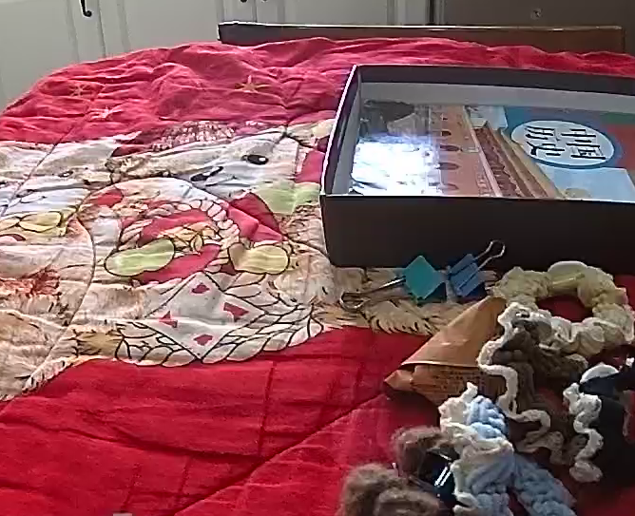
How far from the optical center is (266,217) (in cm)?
40.9

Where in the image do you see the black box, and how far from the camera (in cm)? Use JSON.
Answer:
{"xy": [578, 224], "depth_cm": 33.2}

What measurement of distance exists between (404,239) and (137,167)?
22.3 centimetres

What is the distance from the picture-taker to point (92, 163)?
494mm

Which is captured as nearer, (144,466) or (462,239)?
(144,466)

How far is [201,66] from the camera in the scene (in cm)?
64.3

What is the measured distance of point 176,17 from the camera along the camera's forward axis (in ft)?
6.03

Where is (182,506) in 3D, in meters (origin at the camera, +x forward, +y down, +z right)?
(0.240, 0.088, -0.050)

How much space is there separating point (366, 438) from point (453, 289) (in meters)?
0.10

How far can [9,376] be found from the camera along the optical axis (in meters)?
0.31

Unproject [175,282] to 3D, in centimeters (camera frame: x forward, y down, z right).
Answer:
(35.5, 1.2, -7.2)

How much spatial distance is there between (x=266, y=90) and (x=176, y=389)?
0.35 m

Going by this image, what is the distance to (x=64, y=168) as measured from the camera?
0.49 metres

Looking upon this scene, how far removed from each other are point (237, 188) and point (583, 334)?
239 mm

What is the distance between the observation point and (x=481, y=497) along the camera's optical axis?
0.619 ft

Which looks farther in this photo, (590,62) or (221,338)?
(590,62)

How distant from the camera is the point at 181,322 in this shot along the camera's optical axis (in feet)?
1.08
